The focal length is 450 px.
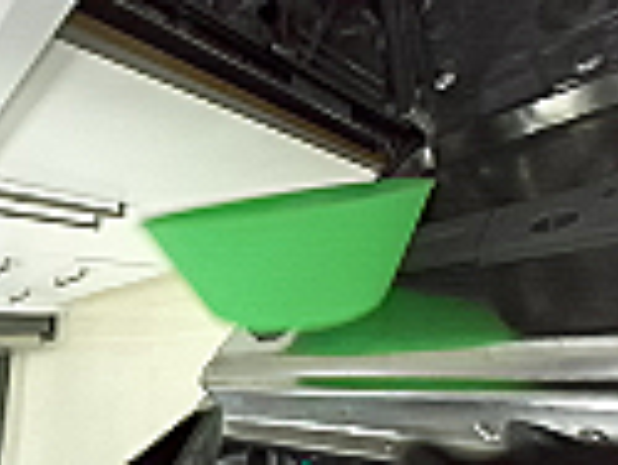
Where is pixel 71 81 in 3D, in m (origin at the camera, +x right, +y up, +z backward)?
(-0.248, 0.158, -0.458)

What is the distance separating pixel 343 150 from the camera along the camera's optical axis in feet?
2.418

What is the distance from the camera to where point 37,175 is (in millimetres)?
659

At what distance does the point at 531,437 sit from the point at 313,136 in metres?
0.609

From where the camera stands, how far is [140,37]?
0.428 metres

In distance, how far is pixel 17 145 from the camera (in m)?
0.577

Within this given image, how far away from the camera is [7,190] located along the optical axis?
695 mm

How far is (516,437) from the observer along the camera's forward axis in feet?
0.365

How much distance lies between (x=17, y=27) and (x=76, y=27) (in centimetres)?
5.3

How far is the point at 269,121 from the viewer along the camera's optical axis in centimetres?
59.8

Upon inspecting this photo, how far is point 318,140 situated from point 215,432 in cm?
63.2

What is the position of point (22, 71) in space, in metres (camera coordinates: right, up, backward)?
(-0.265, 0.149, -0.404)

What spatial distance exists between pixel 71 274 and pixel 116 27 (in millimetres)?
1313

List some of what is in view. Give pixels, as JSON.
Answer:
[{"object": "shiny door", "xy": [427, 324]}]

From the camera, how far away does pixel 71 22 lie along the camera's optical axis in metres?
0.381
